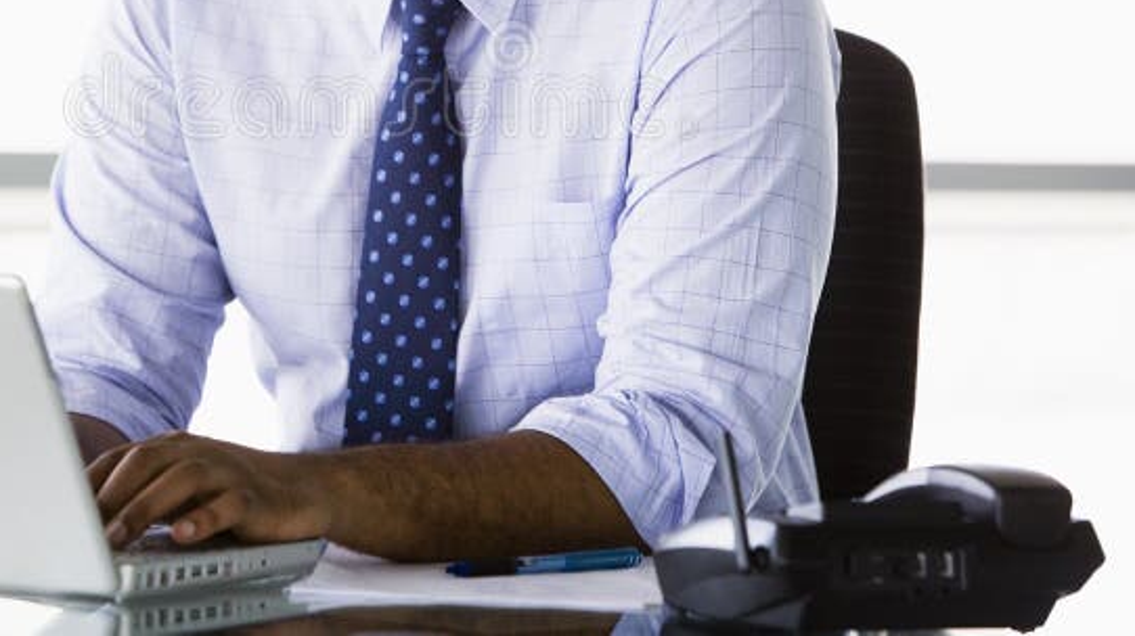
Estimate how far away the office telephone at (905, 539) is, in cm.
262.5
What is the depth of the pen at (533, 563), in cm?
285.7
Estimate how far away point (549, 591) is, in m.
2.80
